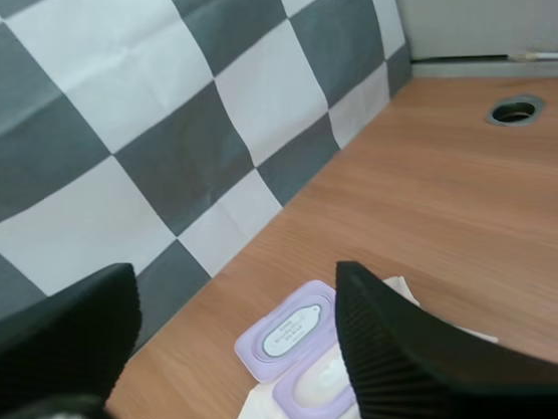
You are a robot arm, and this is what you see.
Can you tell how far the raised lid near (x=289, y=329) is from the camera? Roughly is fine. 37 cm
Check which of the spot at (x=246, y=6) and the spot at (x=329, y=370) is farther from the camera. The spot at (x=246, y=6)
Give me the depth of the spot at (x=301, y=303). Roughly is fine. 39 cm
